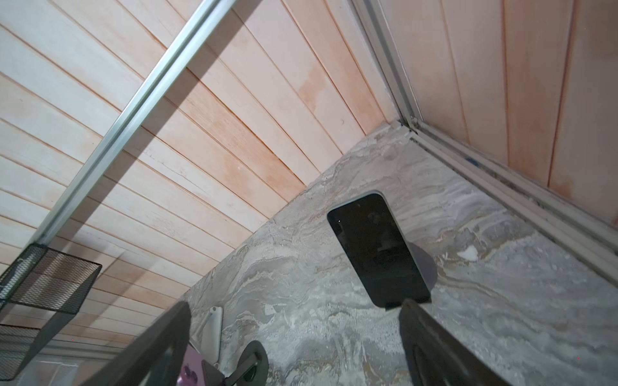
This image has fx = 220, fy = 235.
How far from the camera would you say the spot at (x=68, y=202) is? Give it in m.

0.418 metres

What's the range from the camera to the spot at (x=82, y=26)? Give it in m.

0.320 metres

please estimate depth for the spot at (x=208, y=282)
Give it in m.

0.642 metres

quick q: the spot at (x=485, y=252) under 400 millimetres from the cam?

yes

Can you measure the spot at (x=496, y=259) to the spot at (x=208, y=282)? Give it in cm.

65.4 centimetres

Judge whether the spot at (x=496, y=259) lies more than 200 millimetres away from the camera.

yes

